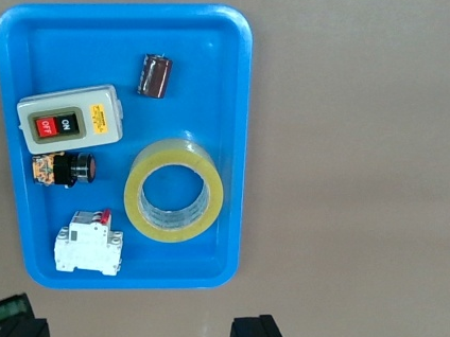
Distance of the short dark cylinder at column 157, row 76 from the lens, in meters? 0.435 meters.
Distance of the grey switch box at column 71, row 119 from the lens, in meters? 0.419 meters.
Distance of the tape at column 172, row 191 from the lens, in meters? 0.507 meters.
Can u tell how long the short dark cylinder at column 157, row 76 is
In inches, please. 1.7 inches.
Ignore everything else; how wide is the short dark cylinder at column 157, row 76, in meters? 0.029 meters.
